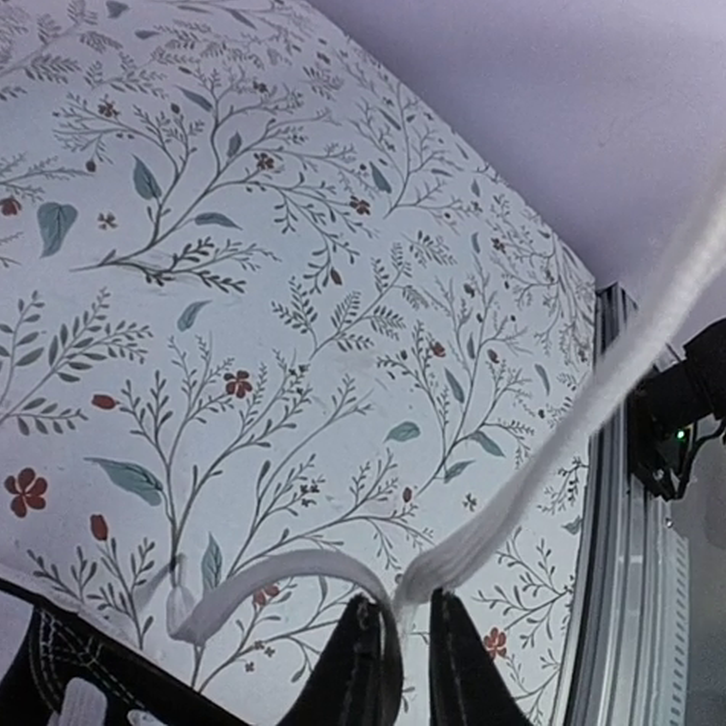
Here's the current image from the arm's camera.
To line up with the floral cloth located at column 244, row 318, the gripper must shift left.
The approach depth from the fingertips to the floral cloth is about 0.166m.
